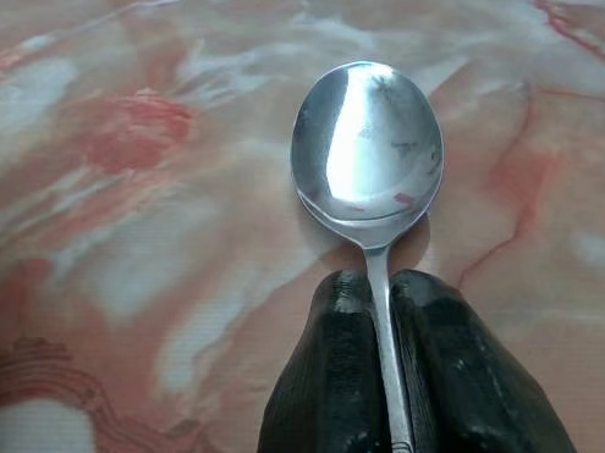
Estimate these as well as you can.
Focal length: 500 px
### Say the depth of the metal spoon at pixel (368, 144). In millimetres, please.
Depth: 128 mm.

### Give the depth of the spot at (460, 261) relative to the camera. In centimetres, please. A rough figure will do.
12 cm or so.

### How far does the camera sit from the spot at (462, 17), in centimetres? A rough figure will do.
Roughly 20 cm.

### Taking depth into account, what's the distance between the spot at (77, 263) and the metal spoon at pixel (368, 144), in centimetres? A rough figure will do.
Approximately 8 cm.

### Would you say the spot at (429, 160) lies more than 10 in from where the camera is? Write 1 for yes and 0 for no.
0

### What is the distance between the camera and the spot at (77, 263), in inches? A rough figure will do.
Somewhere near 5 in.

